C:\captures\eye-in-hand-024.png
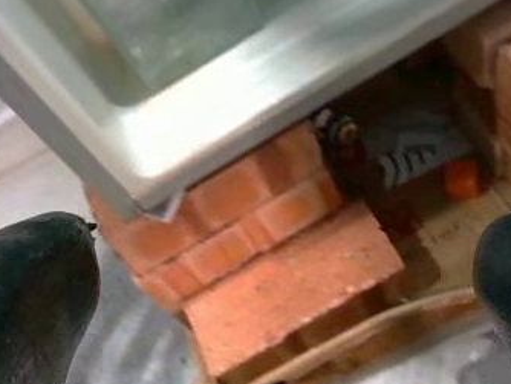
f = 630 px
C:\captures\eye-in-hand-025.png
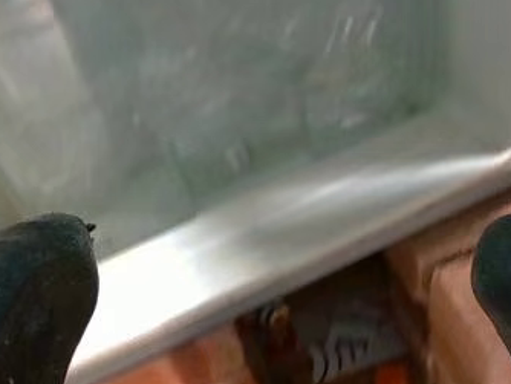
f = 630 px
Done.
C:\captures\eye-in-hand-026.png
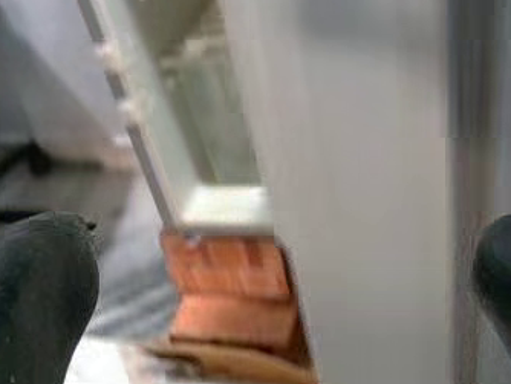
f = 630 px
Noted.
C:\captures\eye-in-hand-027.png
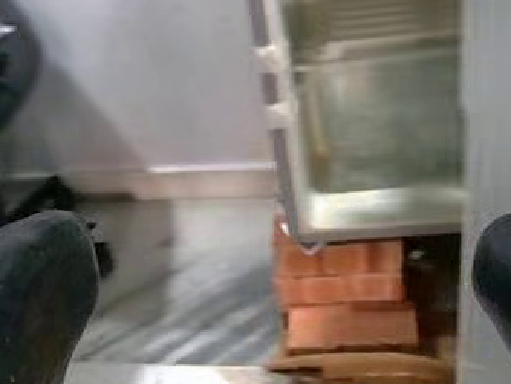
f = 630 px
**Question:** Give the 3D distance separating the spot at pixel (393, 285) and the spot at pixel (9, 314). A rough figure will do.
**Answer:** 97 centimeters

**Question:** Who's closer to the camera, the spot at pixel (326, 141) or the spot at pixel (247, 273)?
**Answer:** the spot at pixel (326, 141)

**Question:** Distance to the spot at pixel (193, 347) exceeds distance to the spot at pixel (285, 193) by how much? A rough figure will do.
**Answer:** 19 centimeters

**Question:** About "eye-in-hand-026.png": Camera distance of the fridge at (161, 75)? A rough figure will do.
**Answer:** 87 centimeters

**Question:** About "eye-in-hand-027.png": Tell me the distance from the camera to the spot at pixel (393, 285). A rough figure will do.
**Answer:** 99 centimeters

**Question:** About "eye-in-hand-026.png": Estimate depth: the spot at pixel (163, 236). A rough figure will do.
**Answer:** 99 centimeters

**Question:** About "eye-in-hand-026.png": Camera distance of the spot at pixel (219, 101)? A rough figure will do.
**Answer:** 89 centimeters

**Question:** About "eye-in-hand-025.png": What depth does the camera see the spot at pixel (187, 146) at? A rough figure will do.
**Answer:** 46 centimeters

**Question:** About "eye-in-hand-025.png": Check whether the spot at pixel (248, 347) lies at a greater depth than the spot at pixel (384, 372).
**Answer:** no

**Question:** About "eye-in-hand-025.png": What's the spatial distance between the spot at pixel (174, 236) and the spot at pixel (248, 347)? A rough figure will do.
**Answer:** 11 centimeters

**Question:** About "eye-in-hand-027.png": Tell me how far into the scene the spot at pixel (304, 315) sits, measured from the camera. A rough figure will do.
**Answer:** 102 centimeters

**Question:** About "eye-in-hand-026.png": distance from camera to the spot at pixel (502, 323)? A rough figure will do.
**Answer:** 10 centimeters

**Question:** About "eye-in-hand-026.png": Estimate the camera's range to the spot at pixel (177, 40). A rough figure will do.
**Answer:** 89 centimeters

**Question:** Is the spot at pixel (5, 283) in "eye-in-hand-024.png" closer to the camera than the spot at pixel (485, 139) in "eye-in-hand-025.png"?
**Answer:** yes

